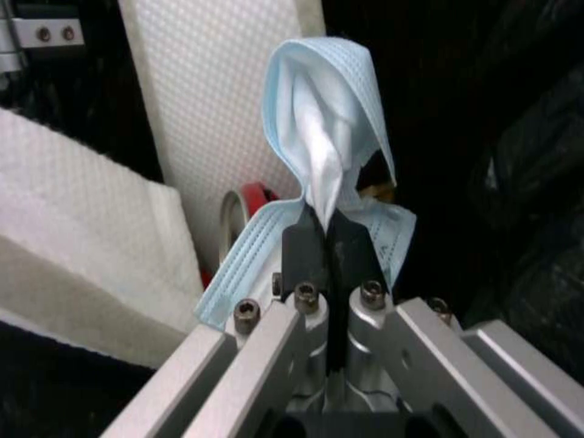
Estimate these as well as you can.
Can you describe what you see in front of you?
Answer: My gripper's dark fingertips are pinching a crumpled pale blue and white face mask. Around it are sheets of white, textured material that look like paper towels, and a round object with a red part is partly hidden behind the mask. The rest of the background is dark, with some shiny black material on the right.
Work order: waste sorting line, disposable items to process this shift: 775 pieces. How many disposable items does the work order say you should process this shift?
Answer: The work order says 775 pieces.
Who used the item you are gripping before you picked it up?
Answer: I can't tell from the photo who used it before.
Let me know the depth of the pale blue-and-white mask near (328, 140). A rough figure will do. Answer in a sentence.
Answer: The depth is 13 centimeters.
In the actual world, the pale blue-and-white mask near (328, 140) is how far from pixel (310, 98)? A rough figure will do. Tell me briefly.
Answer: Just about 2 centimeters.
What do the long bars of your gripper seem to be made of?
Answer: They seem to be made of silvery metal, probably aluminium.
